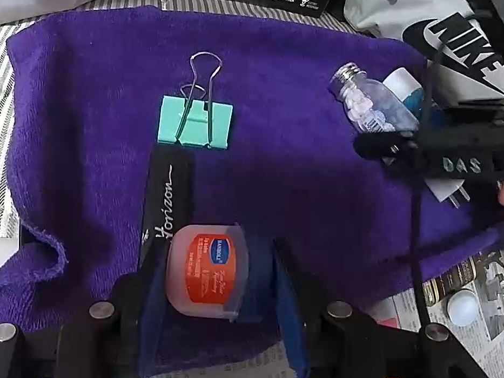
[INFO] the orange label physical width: 0.016 metres
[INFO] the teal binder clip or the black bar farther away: the teal binder clip
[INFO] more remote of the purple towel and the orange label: the purple towel
